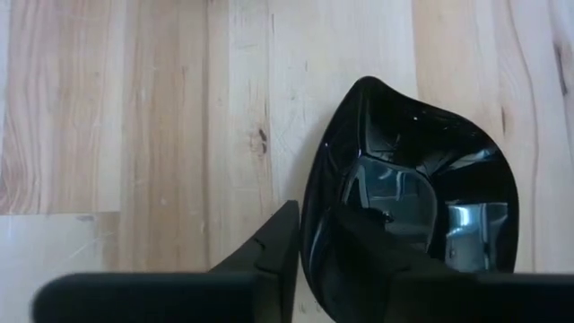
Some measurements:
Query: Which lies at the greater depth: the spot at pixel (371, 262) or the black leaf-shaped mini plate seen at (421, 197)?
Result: the black leaf-shaped mini plate seen at (421, 197)
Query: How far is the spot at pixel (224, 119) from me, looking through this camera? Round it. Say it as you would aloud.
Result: thirteen centimetres
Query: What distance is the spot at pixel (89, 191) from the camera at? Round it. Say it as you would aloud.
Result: twelve centimetres
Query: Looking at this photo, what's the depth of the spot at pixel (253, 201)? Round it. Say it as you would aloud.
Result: twelve centimetres
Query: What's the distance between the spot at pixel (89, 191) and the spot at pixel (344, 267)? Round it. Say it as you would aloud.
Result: ten centimetres
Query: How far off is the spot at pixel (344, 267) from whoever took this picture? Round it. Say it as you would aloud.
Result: nine centimetres
